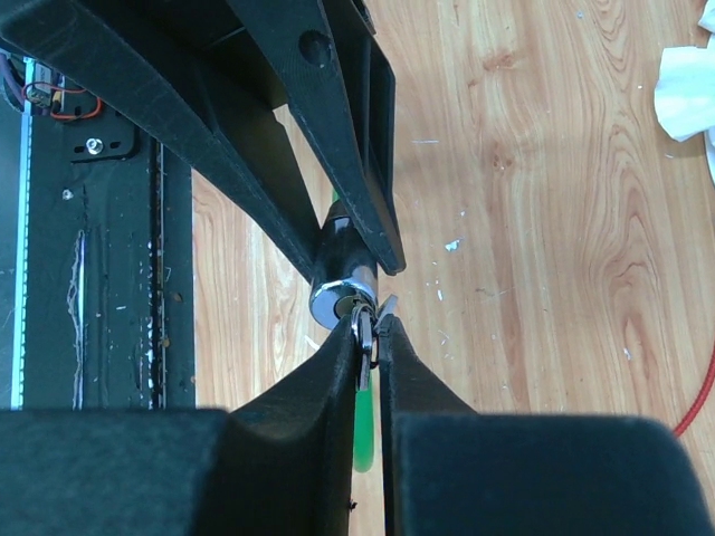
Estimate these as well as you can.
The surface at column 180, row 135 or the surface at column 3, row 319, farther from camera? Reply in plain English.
Comparing the surface at column 3, row 319 and the surface at column 180, row 135, the more distant object is the surface at column 3, row 319.
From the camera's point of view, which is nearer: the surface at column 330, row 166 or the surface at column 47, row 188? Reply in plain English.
Of the surface at column 330, row 166 and the surface at column 47, row 188, the lower depth value goes to the surface at column 330, row 166.
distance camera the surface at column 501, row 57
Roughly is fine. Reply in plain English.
The surface at column 501, row 57 has a depth from the camera of 41 cm.
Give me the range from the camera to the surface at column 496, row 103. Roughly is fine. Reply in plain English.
Seen from the camera, the surface at column 496, row 103 lies at a depth of 40 cm.
